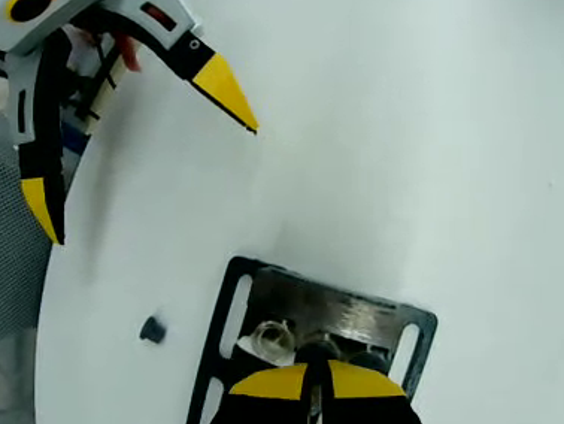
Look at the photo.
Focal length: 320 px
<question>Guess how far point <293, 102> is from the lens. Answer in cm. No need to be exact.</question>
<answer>Depth: 22 centimetres.</answer>
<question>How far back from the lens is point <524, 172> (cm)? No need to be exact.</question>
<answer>Roughly 18 centimetres from the viewpoint.</answer>
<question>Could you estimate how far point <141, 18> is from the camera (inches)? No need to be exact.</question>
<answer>Depth: 5 inches.</answer>
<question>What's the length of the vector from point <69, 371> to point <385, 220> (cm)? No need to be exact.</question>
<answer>Just about 29 centimetres.</answer>
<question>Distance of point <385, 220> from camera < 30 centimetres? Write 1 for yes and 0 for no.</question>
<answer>1</answer>
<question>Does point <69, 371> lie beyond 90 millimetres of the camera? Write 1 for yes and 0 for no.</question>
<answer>1</answer>
